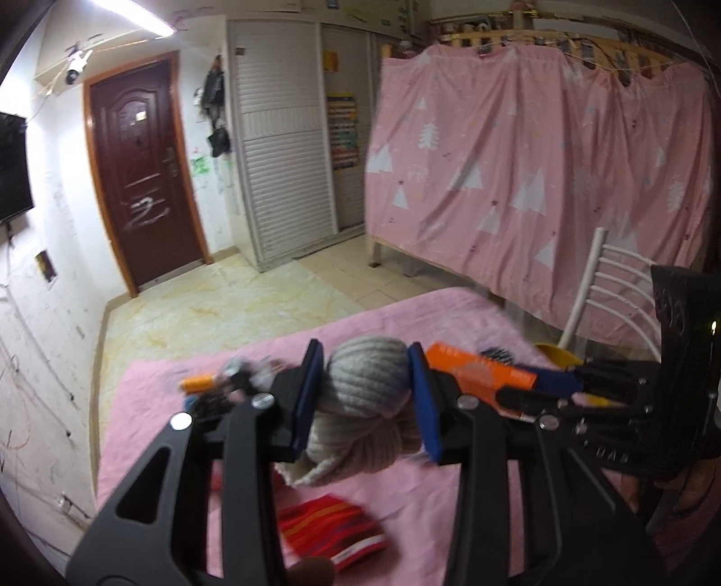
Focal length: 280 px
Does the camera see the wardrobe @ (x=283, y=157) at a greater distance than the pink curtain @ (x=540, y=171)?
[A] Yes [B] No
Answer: A
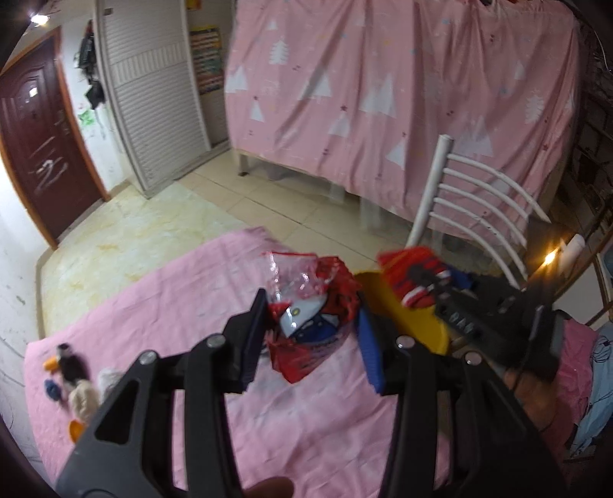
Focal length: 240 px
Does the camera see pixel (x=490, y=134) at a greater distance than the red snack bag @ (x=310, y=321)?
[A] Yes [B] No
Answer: A
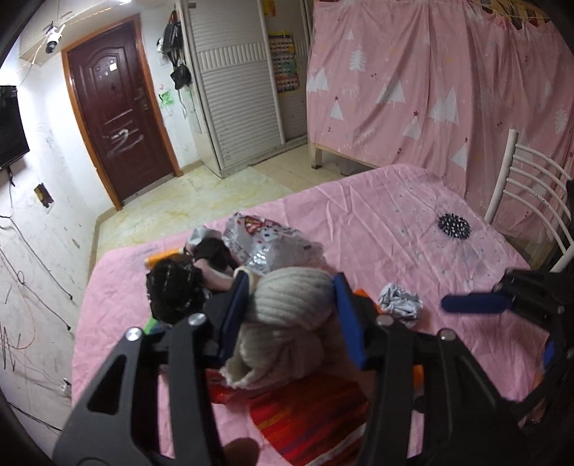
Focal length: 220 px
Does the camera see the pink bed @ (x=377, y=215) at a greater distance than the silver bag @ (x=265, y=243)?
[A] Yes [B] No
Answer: A
